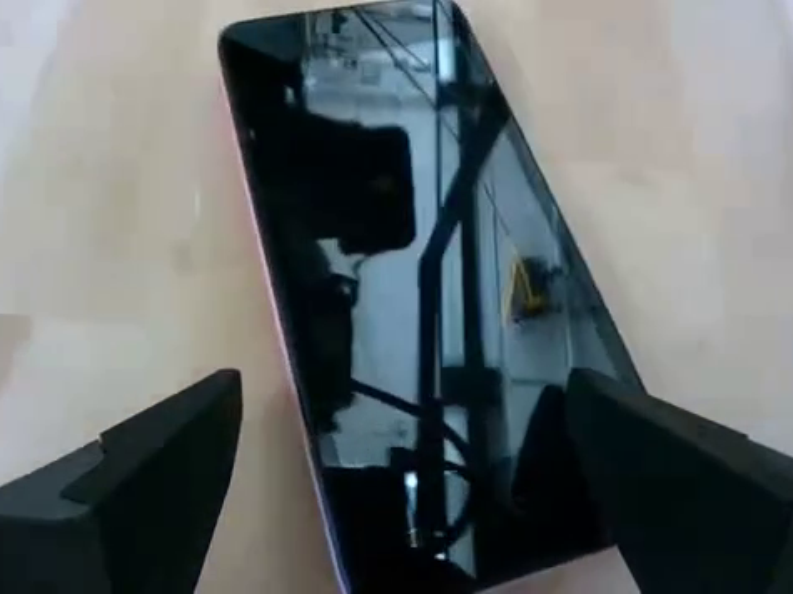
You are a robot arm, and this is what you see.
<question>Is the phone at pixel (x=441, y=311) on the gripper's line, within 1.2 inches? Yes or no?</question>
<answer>yes</answer>
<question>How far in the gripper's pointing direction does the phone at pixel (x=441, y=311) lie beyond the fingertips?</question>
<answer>0.4 inches</answer>
